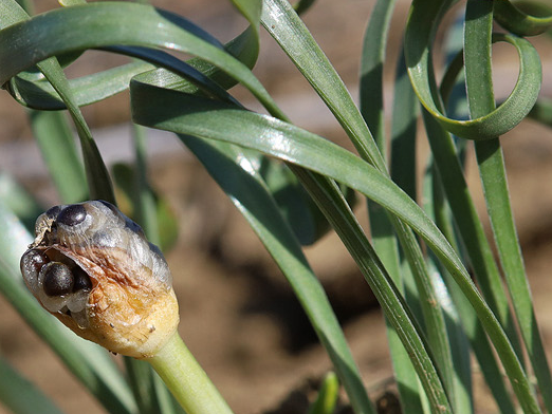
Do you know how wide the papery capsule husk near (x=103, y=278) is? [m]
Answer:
0.010 m
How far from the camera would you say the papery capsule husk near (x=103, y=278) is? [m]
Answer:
0.127 m
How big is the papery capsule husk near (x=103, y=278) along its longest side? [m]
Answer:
0.015 m
